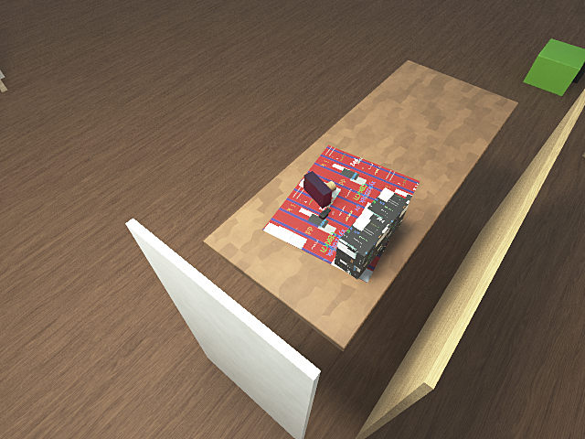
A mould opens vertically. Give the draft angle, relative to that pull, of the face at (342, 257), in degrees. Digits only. 0
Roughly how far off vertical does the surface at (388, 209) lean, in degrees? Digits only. 90
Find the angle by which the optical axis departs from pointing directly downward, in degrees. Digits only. 36
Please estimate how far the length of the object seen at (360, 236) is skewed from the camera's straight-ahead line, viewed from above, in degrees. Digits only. 39
